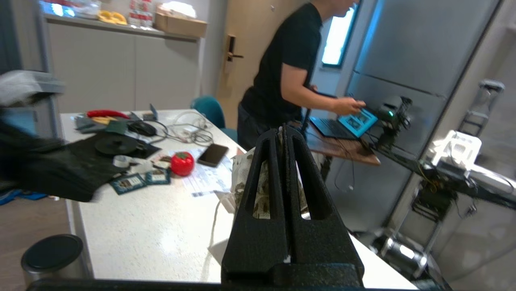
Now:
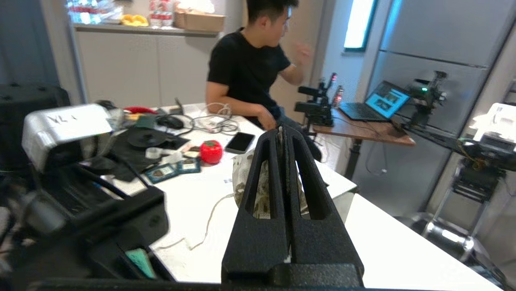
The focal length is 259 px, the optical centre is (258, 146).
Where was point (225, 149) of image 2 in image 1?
[196, 161]
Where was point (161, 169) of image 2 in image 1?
[129, 179]
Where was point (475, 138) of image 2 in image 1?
[433, 161]
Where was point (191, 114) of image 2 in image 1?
[164, 121]
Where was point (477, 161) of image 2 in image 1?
[433, 184]
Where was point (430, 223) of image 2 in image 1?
[390, 239]
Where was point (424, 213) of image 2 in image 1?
[386, 228]
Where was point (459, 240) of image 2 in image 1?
[414, 256]
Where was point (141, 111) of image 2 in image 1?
[112, 115]
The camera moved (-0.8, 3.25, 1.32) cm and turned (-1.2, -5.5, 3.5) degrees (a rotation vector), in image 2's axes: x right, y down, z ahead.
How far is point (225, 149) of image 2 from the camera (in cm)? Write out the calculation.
Match in image 1: (196, 161)
Lens distortion: small
Without the rotation = (196, 161) rotated by (1.2, 5.5, -3.5) degrees = (223, 158)
Shift in y = 158 - 149 = 9 px, too small to triangulate
Depth ≈ 95.4 cm
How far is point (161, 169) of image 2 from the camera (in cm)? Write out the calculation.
Match in image 1: (129, 179)
Lens distortion: small
Without the rotation = (129, 179) rotated by (1.2, 5.5, -3.5) degrees = (161, 179)
Shift in y = 179 - 169 = 10 px
Pixels from centre = 179 - 146 = 33 px
Depth = (focal length * move down - pixels from centre * move ahead) / shift = (259 * 3.25 - 33 * 1.32) / 10 = (841.75 - 43.56) / 10 = 798.19 / 10 = 79.8 cm
